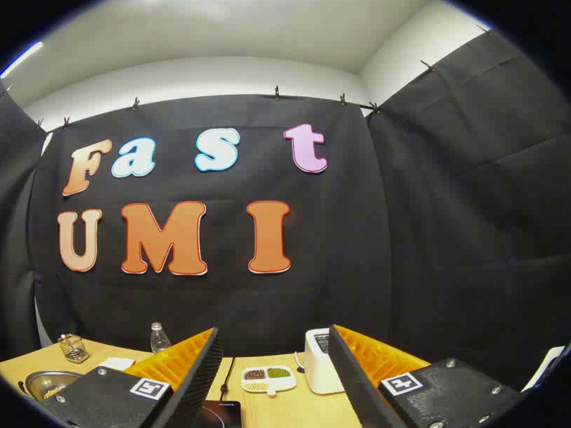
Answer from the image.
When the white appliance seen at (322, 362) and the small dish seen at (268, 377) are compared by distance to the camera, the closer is the white appliance.
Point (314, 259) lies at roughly 0.869 meters from the camera.
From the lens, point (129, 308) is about 0.661 meters away.
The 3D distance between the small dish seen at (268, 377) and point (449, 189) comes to 0.966 meters.
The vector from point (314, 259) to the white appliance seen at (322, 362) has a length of 0.501 meters.
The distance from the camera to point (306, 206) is 0.918 meters.
